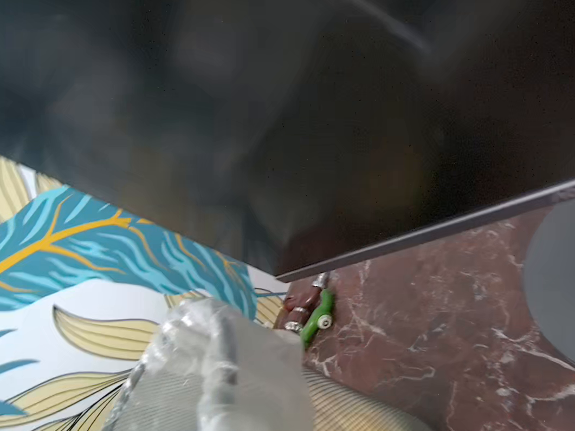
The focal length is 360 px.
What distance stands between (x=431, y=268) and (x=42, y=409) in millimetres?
627

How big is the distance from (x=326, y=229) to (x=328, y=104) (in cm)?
12.6

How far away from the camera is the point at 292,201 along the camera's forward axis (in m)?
0.272

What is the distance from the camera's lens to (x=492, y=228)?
16.41 inches

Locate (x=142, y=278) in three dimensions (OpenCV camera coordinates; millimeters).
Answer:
(-248, 108, 707)

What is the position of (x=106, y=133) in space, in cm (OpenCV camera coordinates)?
(-10.8, -4.6, 26.0)

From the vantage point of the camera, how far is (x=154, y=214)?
351 millimetres

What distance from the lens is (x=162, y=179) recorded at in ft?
0.961

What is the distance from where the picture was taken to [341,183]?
0.237 m

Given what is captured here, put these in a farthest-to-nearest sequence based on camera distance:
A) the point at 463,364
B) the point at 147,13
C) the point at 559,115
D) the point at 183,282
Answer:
the point at 183,282 → the point at 463,364 → the point at 147,13 → the point at 559,115

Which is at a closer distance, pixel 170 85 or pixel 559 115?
pixel 559 115

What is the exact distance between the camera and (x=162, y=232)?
28.67 inches

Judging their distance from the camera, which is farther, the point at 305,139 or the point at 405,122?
the point at 305,139

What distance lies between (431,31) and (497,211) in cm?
12.6

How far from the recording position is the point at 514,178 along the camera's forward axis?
0.187 meters

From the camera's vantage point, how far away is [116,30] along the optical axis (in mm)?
187

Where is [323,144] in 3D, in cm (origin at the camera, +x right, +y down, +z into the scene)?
(2.2, -3.7, 21.1)

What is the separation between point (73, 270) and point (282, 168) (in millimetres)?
549

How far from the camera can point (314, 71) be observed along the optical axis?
172 mm

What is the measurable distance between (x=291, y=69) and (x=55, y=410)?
2.243 feet

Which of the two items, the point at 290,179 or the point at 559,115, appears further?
the point at 290,179

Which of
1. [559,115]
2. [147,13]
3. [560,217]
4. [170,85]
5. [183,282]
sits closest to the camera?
[559,115]

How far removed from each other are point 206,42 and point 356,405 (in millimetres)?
255
